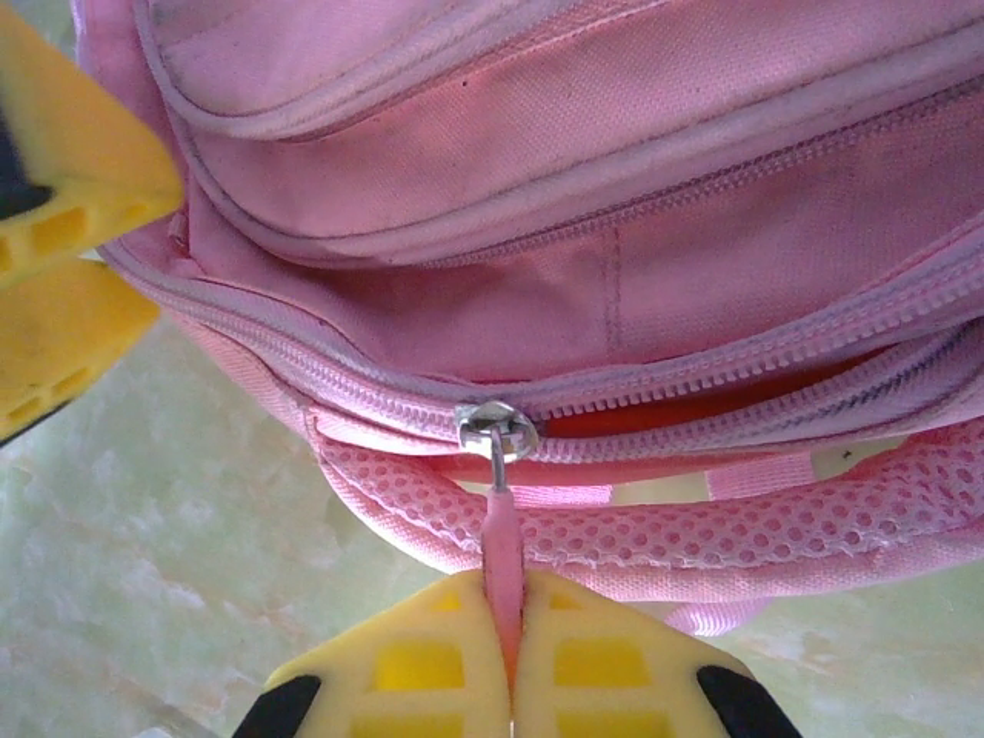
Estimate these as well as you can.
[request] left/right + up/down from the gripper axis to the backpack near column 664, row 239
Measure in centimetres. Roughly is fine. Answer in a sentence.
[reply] The sideways and vertical offset from the gripper's axis to the backpack near column 664, row 239 is 3 cm right and 4 cm up.
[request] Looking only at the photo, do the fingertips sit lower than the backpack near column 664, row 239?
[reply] Yes.
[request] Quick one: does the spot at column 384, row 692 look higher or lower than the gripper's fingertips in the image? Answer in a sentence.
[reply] The spot at column 384, row 692 is lower in the image.
